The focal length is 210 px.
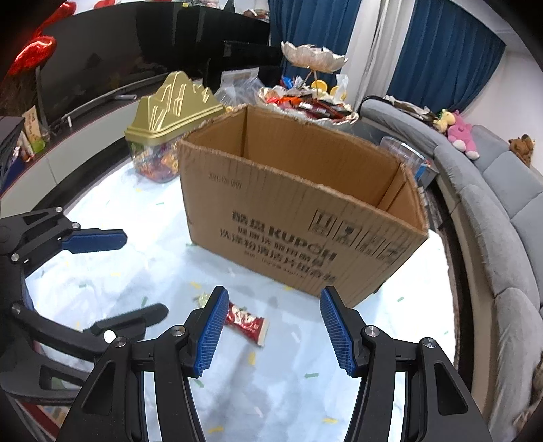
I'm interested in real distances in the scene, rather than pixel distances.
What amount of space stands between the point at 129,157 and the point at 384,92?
2.669 m

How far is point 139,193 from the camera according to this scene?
0.321 metres

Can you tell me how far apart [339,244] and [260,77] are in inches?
86.47

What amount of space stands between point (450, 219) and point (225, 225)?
58.46 inches

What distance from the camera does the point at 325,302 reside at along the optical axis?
104 mm

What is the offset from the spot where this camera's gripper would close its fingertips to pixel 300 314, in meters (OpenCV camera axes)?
(0.030, 0.059, 0.105)

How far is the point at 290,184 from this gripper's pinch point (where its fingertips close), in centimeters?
7.6

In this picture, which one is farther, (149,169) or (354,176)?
(149,169)

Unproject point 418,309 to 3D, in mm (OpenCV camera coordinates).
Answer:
(225, 117, 254)

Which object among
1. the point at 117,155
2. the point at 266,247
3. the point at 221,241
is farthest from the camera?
the point at 117,155

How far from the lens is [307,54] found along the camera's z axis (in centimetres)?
39.3

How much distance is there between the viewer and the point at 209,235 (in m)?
0.240

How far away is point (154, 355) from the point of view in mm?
61

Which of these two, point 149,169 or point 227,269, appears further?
point 149,169

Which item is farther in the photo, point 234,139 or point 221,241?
point 234,139

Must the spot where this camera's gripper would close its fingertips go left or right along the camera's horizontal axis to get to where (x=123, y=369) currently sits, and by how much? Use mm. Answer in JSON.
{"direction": "left", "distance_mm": 56}

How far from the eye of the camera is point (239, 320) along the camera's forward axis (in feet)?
0.668

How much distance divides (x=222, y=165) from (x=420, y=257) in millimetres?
371

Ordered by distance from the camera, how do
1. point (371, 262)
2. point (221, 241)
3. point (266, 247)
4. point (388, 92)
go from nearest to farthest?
point (371, 262), point (266, 247), point (221, 241), point (388, 92)

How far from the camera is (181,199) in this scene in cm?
32.8

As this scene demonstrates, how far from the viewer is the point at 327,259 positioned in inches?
7.53

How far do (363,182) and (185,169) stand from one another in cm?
22.8

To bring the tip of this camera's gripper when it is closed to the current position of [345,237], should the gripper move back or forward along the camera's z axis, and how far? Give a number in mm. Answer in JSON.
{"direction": "forward", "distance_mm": 33}

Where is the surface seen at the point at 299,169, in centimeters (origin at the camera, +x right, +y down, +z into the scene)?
(3.7, -9.4, 29.6)

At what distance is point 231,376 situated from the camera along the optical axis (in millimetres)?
177

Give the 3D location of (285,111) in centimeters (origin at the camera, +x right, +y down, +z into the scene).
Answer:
(2.4, -28.4, 42.5)

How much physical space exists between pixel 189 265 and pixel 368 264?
8.30 inches
